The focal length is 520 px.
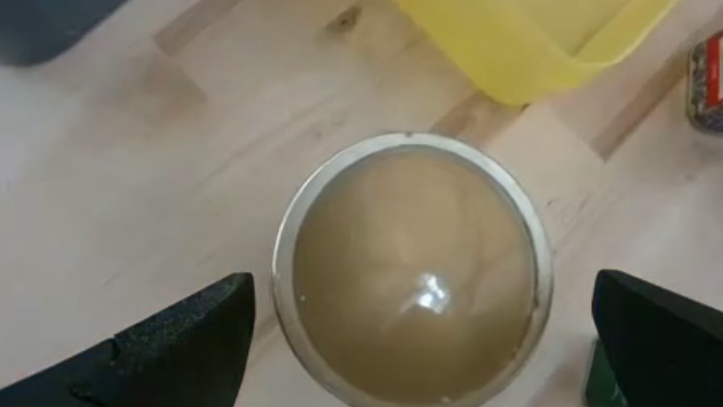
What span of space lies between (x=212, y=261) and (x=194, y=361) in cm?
13.1

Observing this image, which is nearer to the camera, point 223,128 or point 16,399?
point 16,399

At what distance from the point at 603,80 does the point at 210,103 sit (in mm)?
180

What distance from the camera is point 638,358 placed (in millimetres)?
89

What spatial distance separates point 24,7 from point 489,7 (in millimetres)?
160

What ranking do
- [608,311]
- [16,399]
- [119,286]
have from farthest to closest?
1. [119,286]
2. [608,311]
3. [16,399]

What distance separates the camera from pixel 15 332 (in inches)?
7.71

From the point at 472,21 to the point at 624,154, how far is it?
4.05 inches

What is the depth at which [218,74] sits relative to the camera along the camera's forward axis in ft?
0.723

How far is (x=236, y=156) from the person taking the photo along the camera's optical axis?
21.6 centimetres

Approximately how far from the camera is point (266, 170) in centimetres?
21.6

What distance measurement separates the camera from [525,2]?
0.797 feet

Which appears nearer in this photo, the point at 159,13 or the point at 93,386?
the point at 93,386

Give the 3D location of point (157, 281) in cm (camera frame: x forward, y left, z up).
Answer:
(20.4, 7.9, -3.0)

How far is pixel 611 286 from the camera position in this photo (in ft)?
0.324

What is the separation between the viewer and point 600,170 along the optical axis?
23.5cm

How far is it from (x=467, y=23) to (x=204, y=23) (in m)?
0.111

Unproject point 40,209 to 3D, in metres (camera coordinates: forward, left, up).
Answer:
(0.204, 0.124, -0.002)

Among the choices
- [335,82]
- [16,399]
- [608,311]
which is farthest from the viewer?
[335,82]

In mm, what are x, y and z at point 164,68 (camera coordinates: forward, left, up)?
(218, 82, 56)

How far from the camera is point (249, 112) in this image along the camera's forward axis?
219 mm

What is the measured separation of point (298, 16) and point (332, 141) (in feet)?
0.192

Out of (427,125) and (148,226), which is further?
(427,125)
